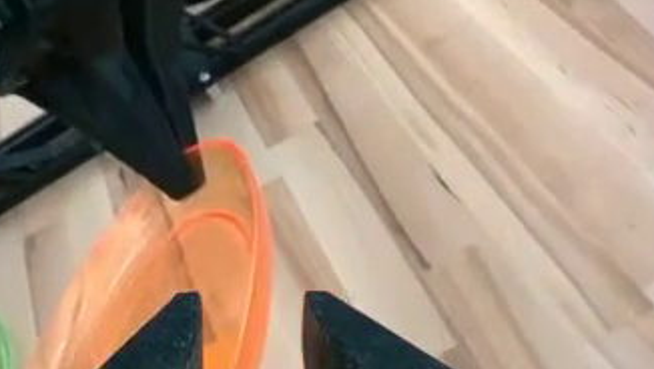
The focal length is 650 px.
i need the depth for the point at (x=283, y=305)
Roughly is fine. 44 centimeters.
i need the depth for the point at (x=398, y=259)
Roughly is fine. 43 centimeters.
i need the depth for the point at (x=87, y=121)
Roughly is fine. 22 centimeters.
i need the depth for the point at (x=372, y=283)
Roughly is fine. 43 centimeters.
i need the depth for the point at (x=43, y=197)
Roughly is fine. 56 centimeters.
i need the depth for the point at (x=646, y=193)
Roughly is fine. 42 centimeters.
